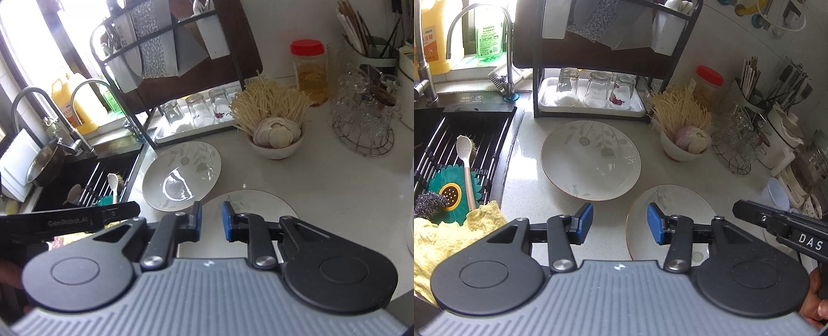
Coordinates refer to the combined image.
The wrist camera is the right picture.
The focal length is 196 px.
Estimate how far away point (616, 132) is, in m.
0.407
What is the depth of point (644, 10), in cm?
28.0
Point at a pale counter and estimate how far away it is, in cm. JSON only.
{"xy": [720, 177], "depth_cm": 46.1}
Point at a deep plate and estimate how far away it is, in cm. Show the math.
Position in the image: (591, 160)
Edges: (541, 148), (640, 172)
Apparent size = √((640 − 541)² + (172 − 148)²) = 102 px
Real size ≈ 18.3 cm
Depth = focal length × real size ÷ apparent size = 196 × 18.3 ÷ 102 = 35.2 cm
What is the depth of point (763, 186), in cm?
50.2
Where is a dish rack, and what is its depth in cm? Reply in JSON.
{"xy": [588, 115], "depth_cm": 45.2}
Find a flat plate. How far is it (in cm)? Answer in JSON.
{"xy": [673, 206], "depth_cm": 34.8}
